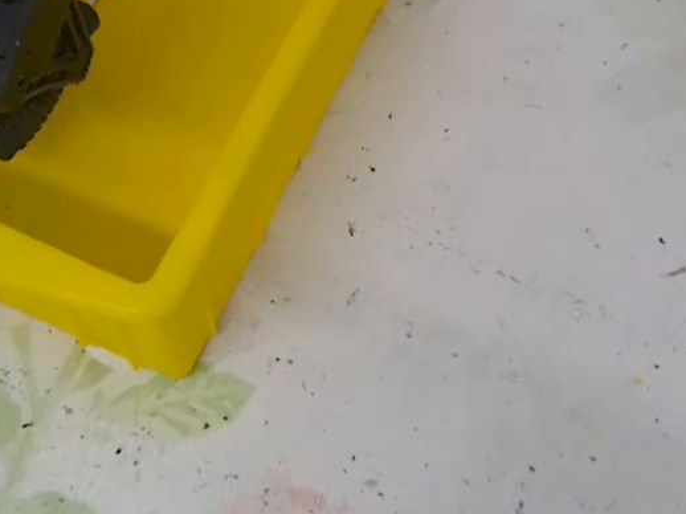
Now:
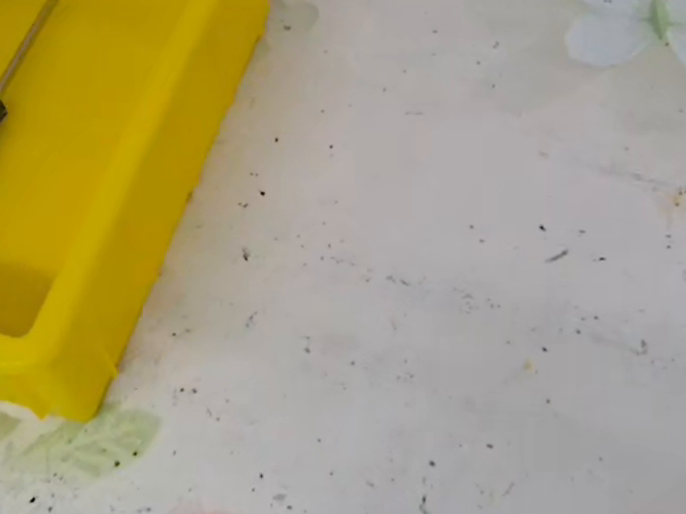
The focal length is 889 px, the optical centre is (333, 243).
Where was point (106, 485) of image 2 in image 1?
[195, 446]
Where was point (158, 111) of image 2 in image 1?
[291, 70]
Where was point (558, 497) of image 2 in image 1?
out of view
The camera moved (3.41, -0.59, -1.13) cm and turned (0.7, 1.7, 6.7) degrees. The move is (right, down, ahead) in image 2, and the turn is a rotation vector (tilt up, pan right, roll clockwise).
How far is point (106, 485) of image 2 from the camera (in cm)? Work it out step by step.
In image 1: (195, 446)
Lens distortion: small, but non-square pixels can throw off triangulation
Estimated depth: about 34.1 cm
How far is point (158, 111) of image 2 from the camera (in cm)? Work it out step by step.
In image 1: (291, 70)
Lens distortion: small, but non-square pixels can throw off triangulation
Estimated depth: about 33.2 cm
